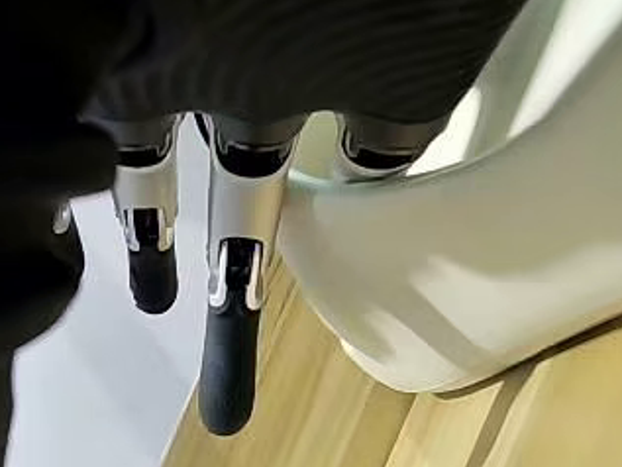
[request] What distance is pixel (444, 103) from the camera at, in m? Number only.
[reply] 0.10
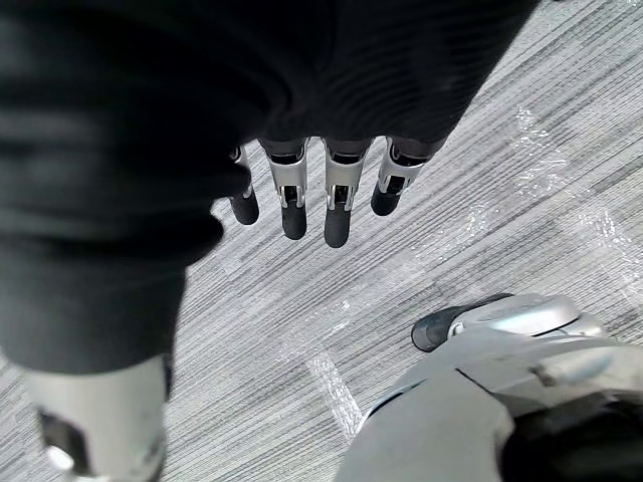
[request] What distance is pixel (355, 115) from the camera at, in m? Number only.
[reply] 0.07
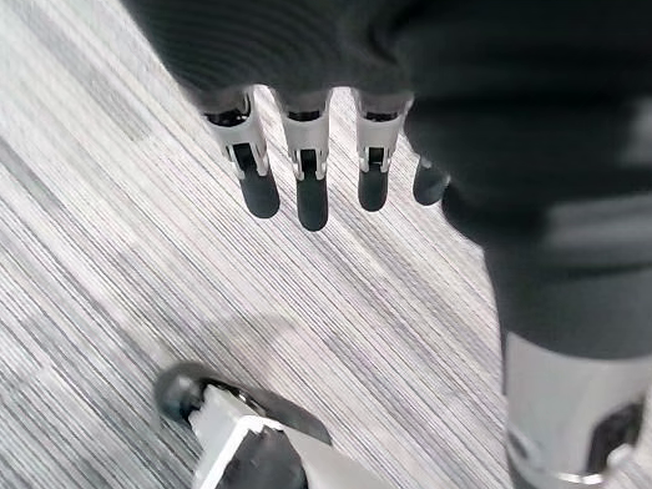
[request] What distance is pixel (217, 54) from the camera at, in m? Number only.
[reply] 0.08
